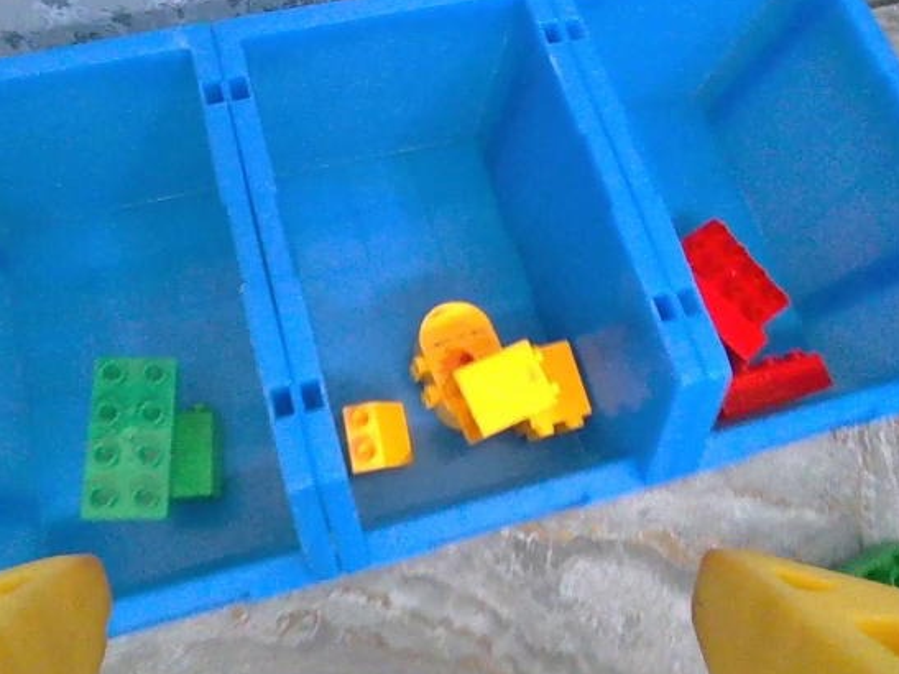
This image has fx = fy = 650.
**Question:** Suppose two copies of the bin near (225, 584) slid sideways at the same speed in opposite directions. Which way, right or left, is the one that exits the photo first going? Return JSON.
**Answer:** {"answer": "left"}

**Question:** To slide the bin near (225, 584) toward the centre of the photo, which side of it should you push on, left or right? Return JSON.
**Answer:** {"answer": "left"}

